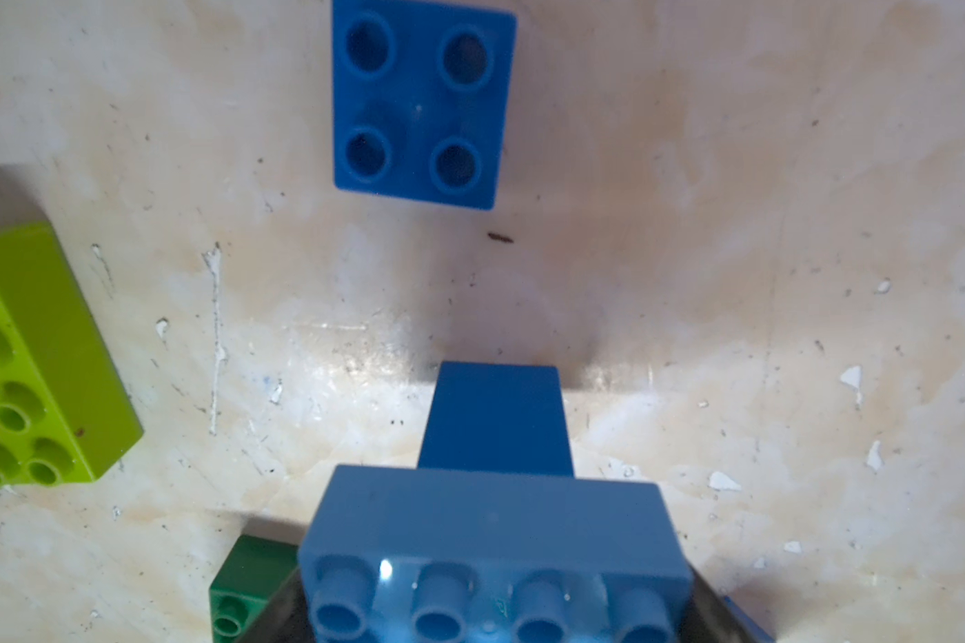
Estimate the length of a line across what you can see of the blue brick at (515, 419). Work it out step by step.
Actual size ~ 3.2 cm
Edge pixels: (429, 414), (566, 422)
Size in pixels = sqrt((566 - 429)**2 + (422 - 414)**2) = 137 px
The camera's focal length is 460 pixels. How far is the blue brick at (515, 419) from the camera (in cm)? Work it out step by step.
Distance from the camera = focal length * actual size / size in pixels = 460 * 3.2 / 137 = 10.7 cm
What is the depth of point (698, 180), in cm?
10.5
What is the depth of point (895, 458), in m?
0.131
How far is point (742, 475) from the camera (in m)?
0.137
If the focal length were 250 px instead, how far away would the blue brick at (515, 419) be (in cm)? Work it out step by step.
Distance from the camera = focal length * actual size / size in pixels = 250 * 3.2 / 137 = 5.8 cm
